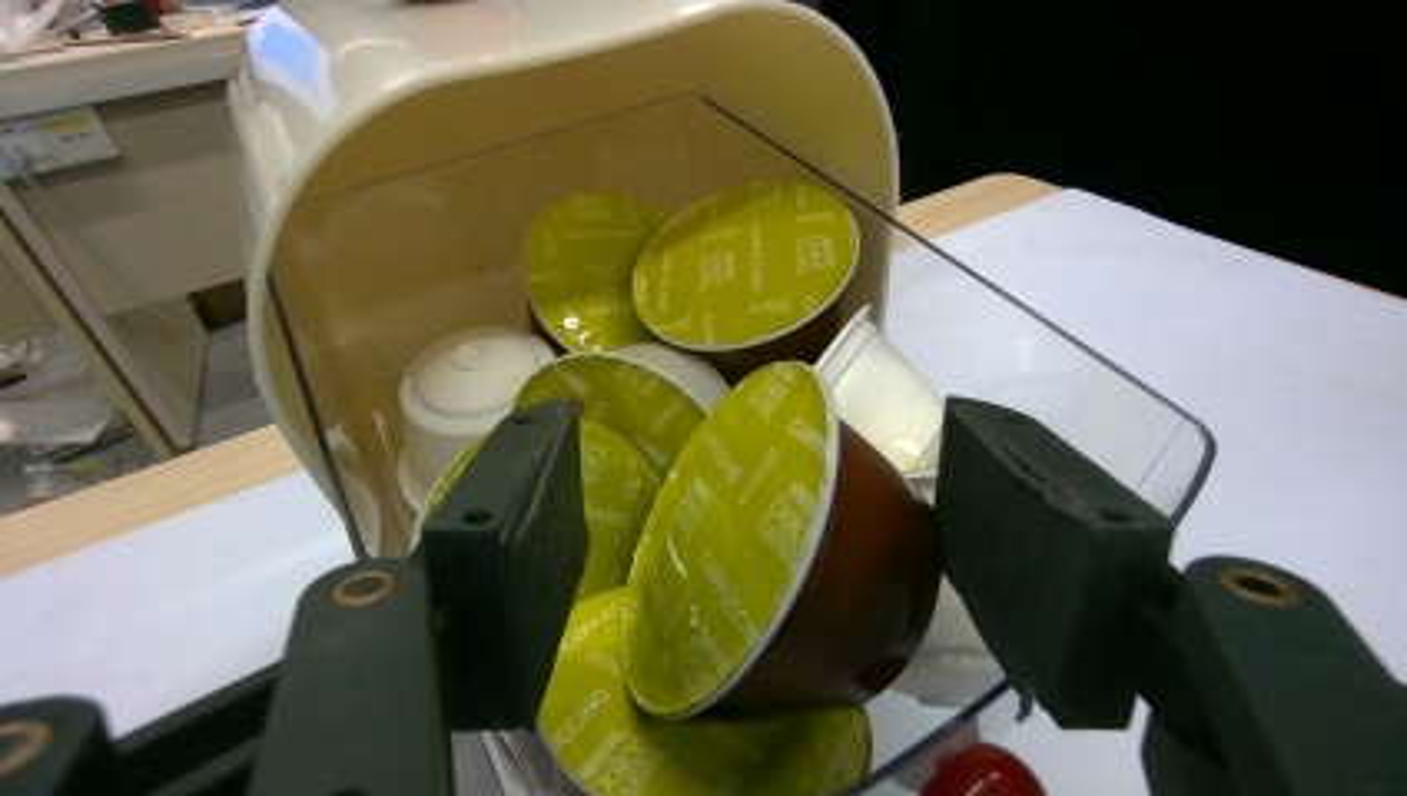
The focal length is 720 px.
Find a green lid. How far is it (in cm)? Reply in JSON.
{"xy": [731, 538], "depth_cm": 8.5}
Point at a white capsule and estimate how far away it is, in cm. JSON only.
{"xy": [466, 389], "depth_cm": 16.2}
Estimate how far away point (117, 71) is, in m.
1.15
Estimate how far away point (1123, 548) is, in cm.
6.5
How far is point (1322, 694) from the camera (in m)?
0.05
